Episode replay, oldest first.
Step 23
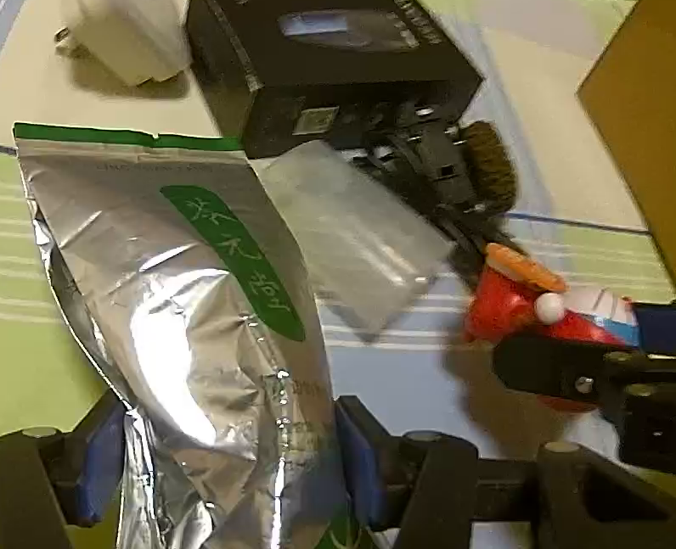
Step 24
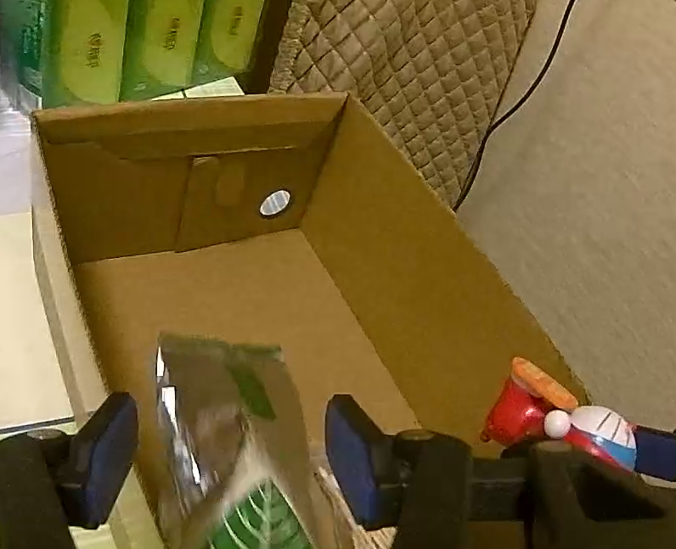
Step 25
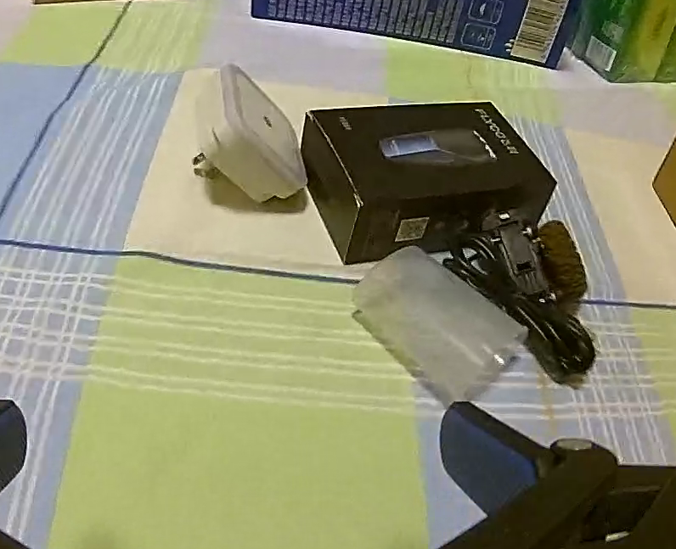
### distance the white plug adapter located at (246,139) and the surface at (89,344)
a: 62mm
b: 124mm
b

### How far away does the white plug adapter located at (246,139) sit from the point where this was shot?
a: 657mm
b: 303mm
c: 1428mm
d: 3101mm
b

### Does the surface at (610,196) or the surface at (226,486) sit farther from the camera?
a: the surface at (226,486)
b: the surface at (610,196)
b

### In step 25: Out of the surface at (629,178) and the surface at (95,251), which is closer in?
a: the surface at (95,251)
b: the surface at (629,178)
a

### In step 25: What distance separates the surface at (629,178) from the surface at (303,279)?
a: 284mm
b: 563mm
a

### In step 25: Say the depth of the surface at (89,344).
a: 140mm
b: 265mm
b

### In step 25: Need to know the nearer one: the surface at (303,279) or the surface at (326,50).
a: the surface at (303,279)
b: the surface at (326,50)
a

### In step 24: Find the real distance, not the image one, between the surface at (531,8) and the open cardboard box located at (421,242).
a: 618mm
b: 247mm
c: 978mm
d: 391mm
a

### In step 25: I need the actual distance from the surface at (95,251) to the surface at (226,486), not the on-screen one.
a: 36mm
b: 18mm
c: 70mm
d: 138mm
d

